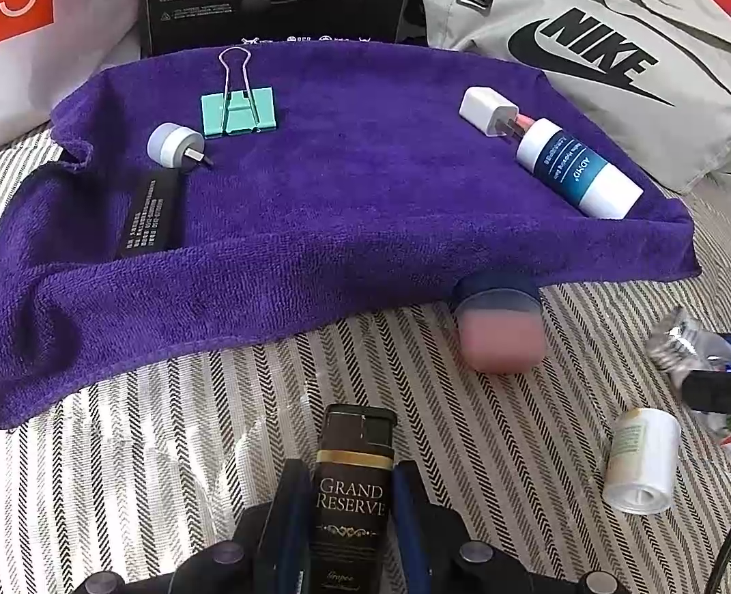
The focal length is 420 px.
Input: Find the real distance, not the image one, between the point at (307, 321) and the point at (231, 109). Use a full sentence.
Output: The point at (307, 321) and the point at (231, 109) are 0.146 m apart.
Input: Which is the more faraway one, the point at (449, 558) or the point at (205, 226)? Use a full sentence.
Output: Ranking the point at (449, 558) and the point at (205, 226) by depth, the farther comes out as the point at (205, 226).
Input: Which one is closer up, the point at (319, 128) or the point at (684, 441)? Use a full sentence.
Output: Between the point at (319, 128) and the point at (684, 441), the one closer to the camera is the point at (684, 441).
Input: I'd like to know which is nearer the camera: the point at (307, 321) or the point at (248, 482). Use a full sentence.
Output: For the point at (307, 321) versus the point at (248, 482), closer to the camera is the point at (248, 482).
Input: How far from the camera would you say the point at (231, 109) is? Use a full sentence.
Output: From the lens, the point at (231, 109) is about 0.213 m away.
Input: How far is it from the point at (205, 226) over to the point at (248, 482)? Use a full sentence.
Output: The point at (205, 226) and the point at (248, 482) sit about 0.108 m from each other.
